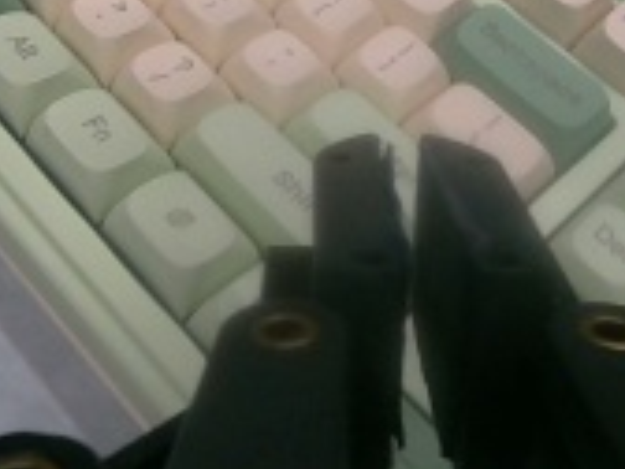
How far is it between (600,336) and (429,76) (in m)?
0.097

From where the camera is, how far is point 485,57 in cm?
16.2

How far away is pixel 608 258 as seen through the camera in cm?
14.5

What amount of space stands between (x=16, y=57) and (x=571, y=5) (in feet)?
0.372

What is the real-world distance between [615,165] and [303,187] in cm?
6.5

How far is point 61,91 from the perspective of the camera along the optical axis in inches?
5.86

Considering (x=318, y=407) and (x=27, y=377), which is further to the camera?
(x=27, y=377)

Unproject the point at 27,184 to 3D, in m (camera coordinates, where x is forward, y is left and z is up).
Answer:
(0.145, 0.050, 0.009)

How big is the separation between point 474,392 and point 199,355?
2.56 inches

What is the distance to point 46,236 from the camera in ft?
0.465

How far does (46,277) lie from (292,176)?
0.046 m

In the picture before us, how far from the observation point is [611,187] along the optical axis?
15.4 cm

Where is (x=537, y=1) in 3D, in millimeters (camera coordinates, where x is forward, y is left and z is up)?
(173, -49, 51)

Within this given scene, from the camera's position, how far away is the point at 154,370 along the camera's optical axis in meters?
0.133

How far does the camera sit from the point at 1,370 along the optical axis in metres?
0.149

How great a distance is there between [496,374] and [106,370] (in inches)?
3.36

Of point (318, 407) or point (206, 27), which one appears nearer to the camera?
point (318, 407)

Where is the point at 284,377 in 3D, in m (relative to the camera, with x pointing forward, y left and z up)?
(0.066, 0.002, -0.011)

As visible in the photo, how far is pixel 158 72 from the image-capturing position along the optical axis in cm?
15.1

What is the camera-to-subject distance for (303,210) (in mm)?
141
